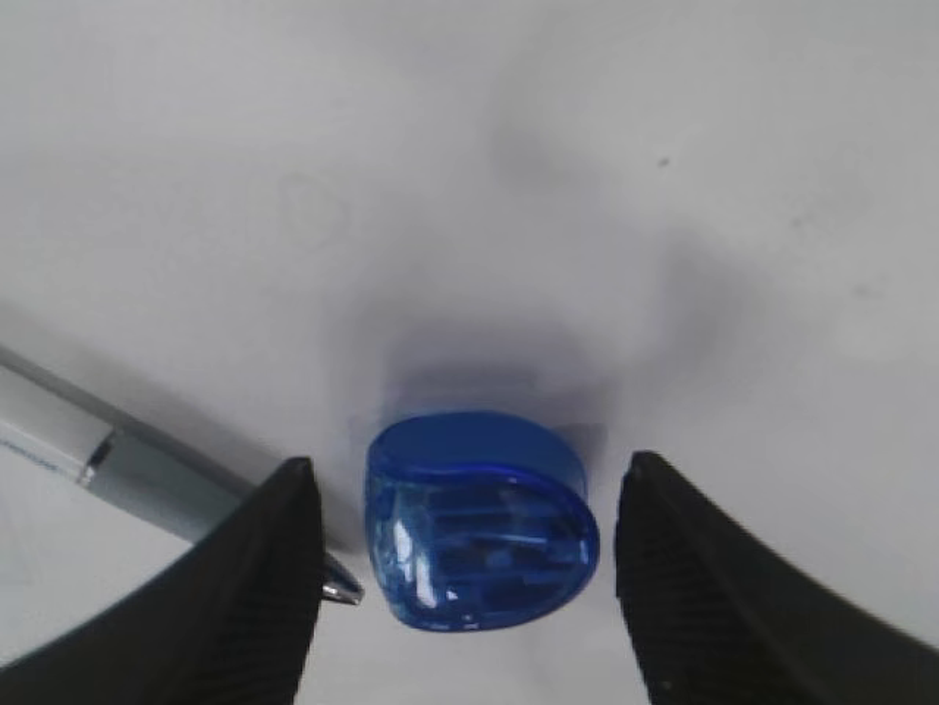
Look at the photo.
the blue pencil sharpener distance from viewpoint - 12.1 centimetres.
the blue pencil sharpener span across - 3.8 centimetres.
